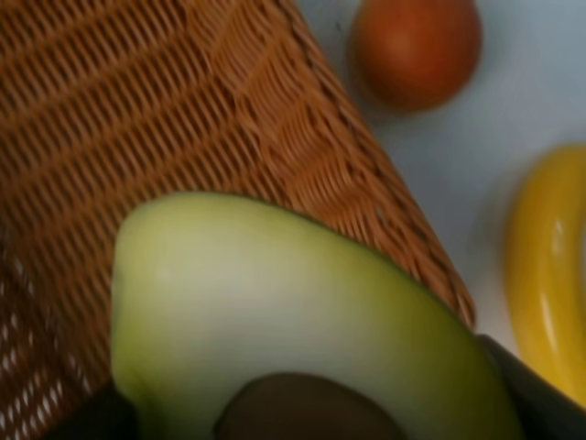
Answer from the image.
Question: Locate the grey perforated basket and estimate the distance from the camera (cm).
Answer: not found

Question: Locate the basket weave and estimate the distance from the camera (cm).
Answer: column 137, row 110, 26 cm

